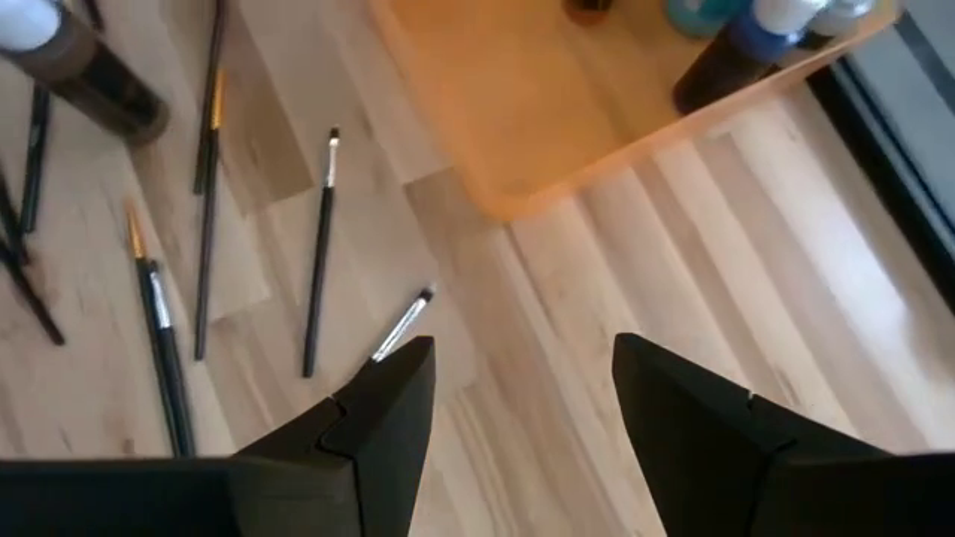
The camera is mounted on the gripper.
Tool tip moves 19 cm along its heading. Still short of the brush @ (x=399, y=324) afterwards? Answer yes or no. no
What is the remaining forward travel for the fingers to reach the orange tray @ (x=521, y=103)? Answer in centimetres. about 21.9 cm
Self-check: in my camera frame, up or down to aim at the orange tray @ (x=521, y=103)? up
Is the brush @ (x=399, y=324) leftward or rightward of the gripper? left
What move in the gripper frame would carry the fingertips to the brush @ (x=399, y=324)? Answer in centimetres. 5.8 cm left; 6.4 cm down; 13.7 cm forward
